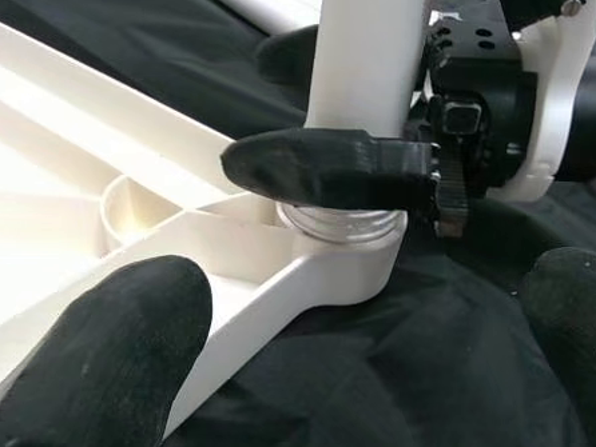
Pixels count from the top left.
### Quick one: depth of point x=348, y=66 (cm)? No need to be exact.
Roughly 17cm

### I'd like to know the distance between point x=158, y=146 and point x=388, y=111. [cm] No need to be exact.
Roughly 11cm

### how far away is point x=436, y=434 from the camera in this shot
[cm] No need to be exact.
Roughly 17cm

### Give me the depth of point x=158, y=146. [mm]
Roughly 244mm

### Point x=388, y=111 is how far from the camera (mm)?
Roughly 182mm

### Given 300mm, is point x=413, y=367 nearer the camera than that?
Yep

